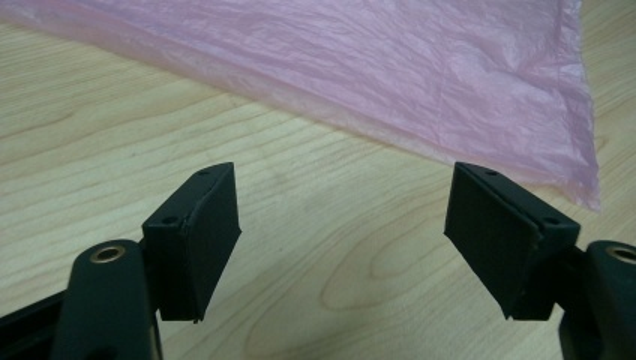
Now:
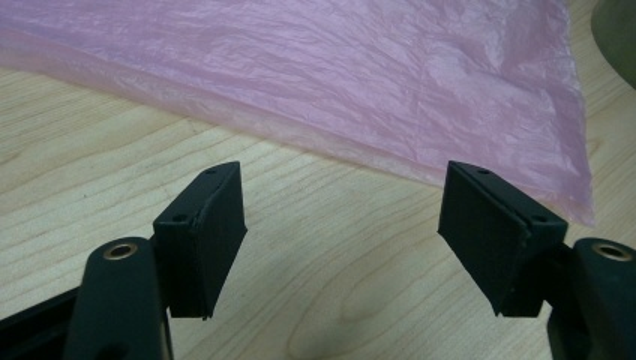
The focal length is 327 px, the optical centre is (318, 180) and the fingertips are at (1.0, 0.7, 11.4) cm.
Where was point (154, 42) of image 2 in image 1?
[198, 22]
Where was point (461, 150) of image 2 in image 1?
[480, 137]
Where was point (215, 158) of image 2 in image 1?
[254, 129]
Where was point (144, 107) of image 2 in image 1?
[188, 80]
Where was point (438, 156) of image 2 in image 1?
[459, 141]
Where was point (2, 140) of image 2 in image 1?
[57, 100]
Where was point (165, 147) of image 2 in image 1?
[207, 117]
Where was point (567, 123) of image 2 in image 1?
[577, 120]
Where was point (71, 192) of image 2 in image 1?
[121, 150]
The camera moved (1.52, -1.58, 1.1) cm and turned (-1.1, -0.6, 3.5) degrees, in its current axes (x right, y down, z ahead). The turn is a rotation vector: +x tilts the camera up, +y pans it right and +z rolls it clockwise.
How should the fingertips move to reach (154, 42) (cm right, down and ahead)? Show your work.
In image 1: (198, 22)
Lens distortion: small
With the camera's turn undone = (198, 22) rotated by (1.1, 0.6, -3.5) degrees = (191, 22)
Shift in x = 191 - 154 = 37 px
Pixels from centre = 191 - 318 = -127 px
Depth = (focal length * move right - pixels from centre * move ahead) / shift = (327 * 1.52 - (-127) * 1.1) / 37 = (497.04 - (-139.7)) / 37 = 636.74 / 37 = 17.2 cm
Right of the camera ≈ -8.7 cm
Down from the camera ≈ -7.4 cm
From the fingertips = (right, down, depth) - fingertips = (-8.7, -7.4, 17.2) - (1.0, 0.7, 11.4) = (-9.7, -8.1, 5.8) cm
Between the fingers? no
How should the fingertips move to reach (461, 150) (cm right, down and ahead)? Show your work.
In image 1: (480, 137)
Lens distortion: small
With the camera's turn undone = (480, 137) rotated by (1.1, 0.6, -3.5) degrees = (482, 120)
Shift in y = 120 - 150 = -30 px
Pixels from centre = 120 - 180 = -60 px
Depth = (focal length * move down - pixels from centre * move ahead) / shift = (327 * (-1.58) - (-60) * 1.1) / (-30) = (-516.66 - (-66)) / (-30) = -450.66 / (-30) = 15.0 cm
Right of the camera = (x - centre x) * depth / focal length = (461 - 318) * 15.0 / 327 = 6.6 cm
Down from the camera = (y - centre y) * depth / focal length = (150 - 180) * 15.0 / 327 = -1.4 cm
From the fingertips = (right, down, depth) - fingertips = (6.6, -1.4, 15.0) - (1.0, 0.7, 11.4) = (5.6, -2.1, 3.6) cm
Between the fingers? no
